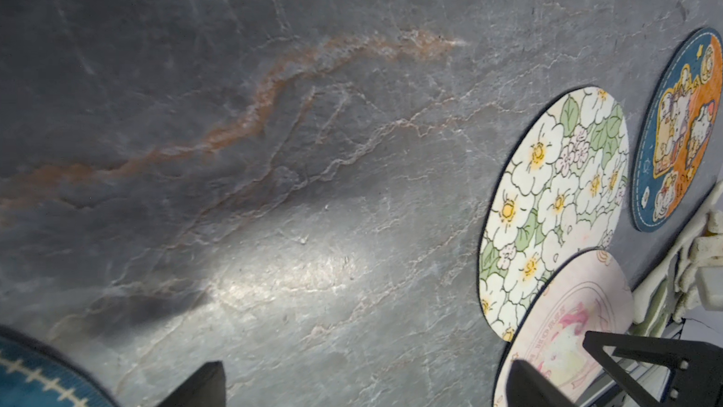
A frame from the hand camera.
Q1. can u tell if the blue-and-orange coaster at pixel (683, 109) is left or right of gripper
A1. right

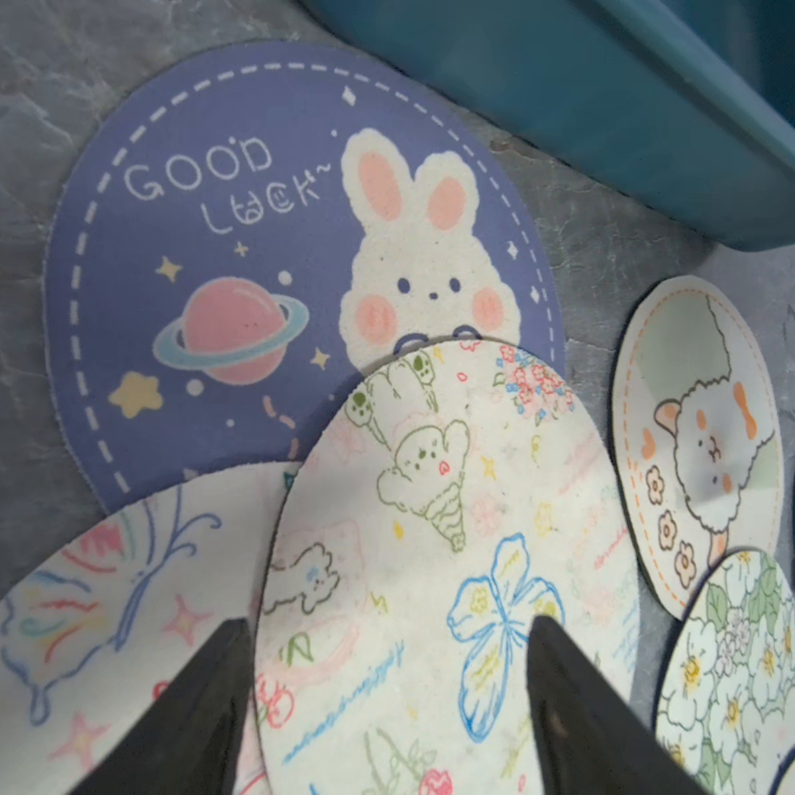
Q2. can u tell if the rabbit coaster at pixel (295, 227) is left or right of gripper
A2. left

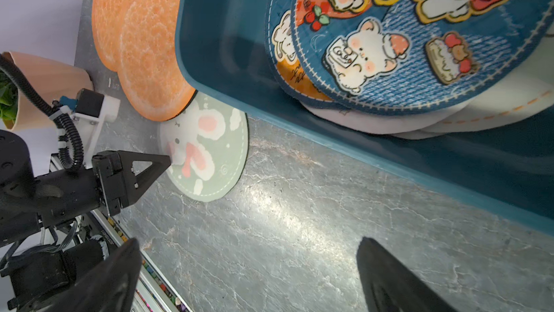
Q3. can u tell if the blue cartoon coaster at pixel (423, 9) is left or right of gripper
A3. right

